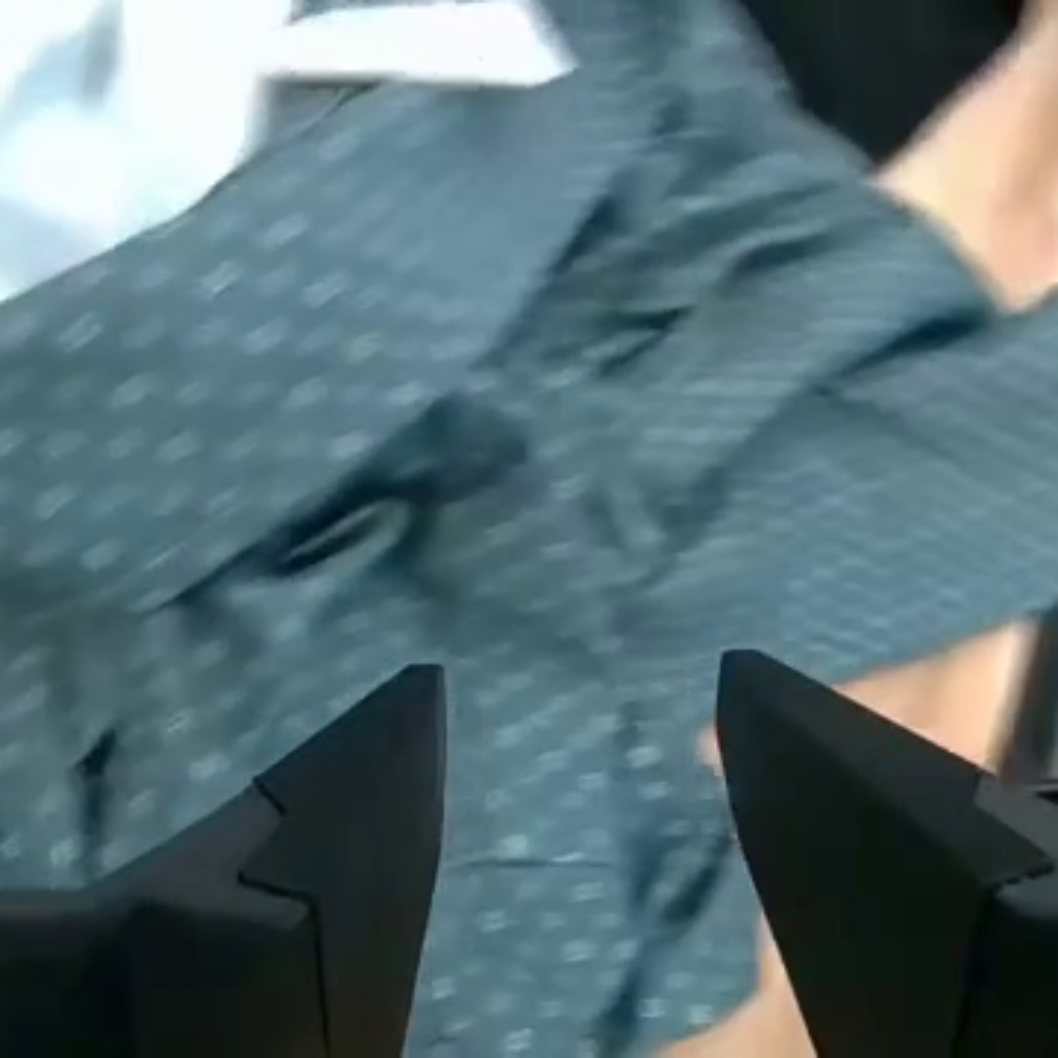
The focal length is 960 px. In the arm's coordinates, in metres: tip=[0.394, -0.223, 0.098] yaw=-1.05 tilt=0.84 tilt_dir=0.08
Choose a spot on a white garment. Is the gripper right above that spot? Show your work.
White garment: pixel (89, 113)
Going straight down, the gripper lands at: (326, 803)
Offset right in the picture ≈ -0.065 m
Offset up in the picture ≈ 0.112 m
Picture right, in the arm's axes = (cos(yaw), sin(yaw)) = (cos(-1.05), sin(-1.05)) = (0.498, -0.867)
Picture up, in the arm's axes = (-sin(yaw), cos(yaw)) = (0.867, 0.498)
Move = offset right × picture right + offset up × picture up = -0.065 × (0.498, -0.867) + 0.112 × (0.867, 0.498) = (0.065, 0.112) m
New position = tip + move = (0.394, -0.223) + (0.065, 0.112) = (0.459, -0.111) m
Length of the move = √(0.065² + 0.112²) = 0.129 m
Lined up (within 0.02 m)? 0.129 ≥ 0.02, so no
